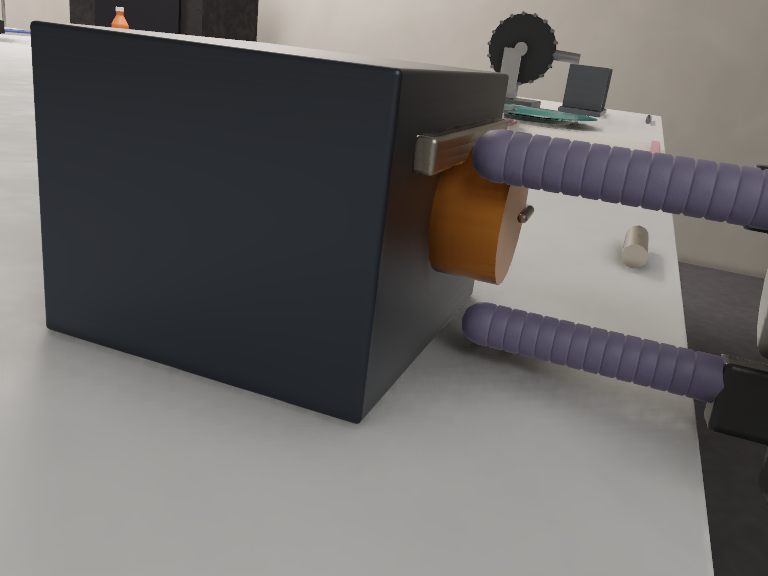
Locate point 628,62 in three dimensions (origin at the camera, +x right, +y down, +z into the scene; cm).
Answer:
(119.8, -110.5, 333.0)

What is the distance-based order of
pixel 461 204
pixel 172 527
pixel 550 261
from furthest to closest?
pixel 550 261, pixel 461 204, pixel 172 527

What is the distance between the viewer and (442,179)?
0.239m

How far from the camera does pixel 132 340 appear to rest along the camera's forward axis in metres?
0.242

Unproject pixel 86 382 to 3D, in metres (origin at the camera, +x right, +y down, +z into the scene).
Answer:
(-0.098, 0.031, 0.224)

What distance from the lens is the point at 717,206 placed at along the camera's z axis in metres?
0.193

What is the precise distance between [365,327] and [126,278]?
0.090m

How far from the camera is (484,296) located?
1.154 feet

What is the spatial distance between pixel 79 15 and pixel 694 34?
3025 millimetres

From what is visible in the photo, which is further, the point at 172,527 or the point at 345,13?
the point at 345,13

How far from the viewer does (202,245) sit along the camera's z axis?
0.219 m

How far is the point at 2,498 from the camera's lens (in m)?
0.167

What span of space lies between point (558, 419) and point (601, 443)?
17 mm

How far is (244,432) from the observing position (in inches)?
8.14

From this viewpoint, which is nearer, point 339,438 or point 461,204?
point 339,438

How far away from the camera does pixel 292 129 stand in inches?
7.75

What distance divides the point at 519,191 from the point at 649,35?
345.7 centimetres

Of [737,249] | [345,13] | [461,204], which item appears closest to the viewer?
[461,204]

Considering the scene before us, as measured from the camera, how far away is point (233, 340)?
22.5 centimetres

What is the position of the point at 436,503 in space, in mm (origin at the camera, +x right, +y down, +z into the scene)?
(14, 59, 185)

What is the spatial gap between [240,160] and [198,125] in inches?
0.68

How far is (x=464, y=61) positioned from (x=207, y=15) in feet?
4.349

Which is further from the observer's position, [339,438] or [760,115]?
[760,115]
